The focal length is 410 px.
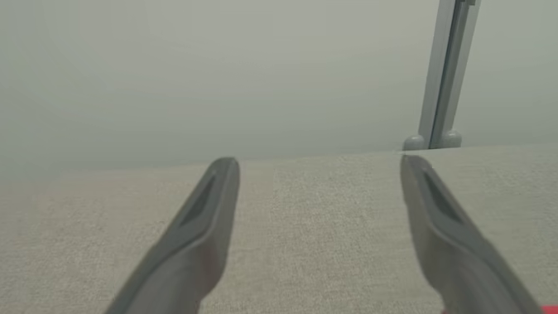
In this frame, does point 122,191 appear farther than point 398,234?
Yes

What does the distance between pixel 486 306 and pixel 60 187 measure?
15.07 inches

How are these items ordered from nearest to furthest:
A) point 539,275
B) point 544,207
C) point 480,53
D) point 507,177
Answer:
1. point 539,275
2. point 544,207
3. point 507,177
4. point 480,53

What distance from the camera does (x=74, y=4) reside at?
552mm

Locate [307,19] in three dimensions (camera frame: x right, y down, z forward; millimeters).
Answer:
(43, -206, 597)

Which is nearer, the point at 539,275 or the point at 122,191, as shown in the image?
the point at 539,275

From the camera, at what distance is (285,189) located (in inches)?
13.90

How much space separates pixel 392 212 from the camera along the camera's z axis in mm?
310

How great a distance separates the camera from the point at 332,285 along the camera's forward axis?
0.819 feet

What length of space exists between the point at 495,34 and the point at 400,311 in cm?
59.0

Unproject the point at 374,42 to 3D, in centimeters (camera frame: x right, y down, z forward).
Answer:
(15.3, -18.2, 62.5)

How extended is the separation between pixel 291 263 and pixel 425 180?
18.9cm

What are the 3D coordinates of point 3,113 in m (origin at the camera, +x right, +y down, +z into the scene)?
(-0.388, -0.063, 0.609)

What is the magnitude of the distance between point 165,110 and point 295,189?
0.354 meters

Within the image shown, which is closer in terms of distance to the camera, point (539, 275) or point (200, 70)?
point (539, 275)

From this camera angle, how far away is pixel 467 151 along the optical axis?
414mm

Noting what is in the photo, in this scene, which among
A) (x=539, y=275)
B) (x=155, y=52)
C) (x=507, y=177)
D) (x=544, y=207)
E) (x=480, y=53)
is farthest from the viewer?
(x=480, y=53)

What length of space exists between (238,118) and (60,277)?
0.415 meters

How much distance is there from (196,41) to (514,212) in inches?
18.55

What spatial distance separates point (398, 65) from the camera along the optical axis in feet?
2.131

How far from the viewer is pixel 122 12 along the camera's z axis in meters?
0.564

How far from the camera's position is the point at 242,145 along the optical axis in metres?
0.679

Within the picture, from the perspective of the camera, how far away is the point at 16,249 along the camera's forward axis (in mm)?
303
